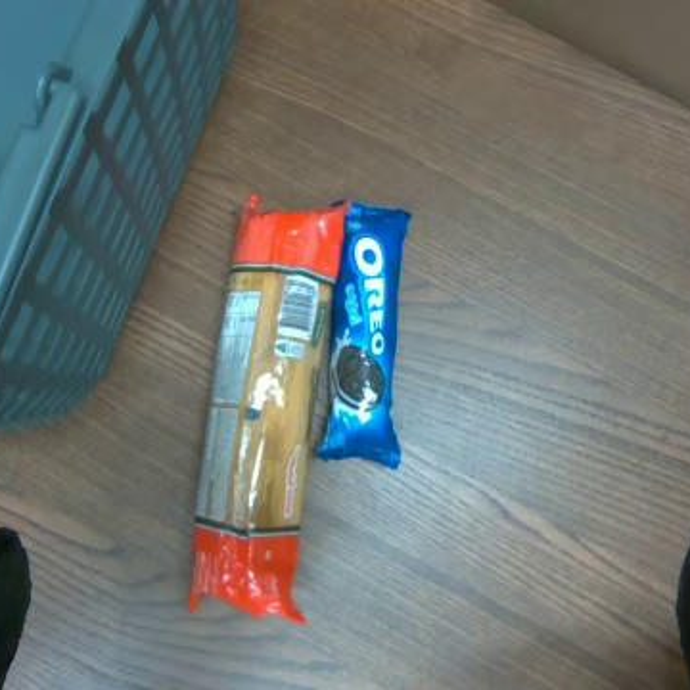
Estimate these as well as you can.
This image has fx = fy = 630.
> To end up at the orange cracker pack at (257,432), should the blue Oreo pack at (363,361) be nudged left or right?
left
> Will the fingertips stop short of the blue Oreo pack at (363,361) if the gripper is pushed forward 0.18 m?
yes
